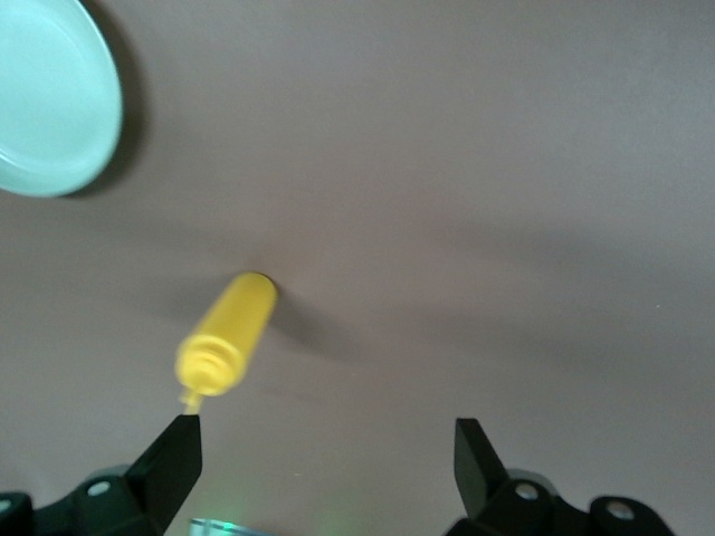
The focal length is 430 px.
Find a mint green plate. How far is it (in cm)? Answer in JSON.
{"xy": [60, 94], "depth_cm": 39.1}
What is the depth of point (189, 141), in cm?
40.1
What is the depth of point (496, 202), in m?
0.396
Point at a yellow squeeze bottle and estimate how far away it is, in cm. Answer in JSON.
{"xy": [215, 354], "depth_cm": 31.4}
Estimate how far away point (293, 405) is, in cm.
50.4
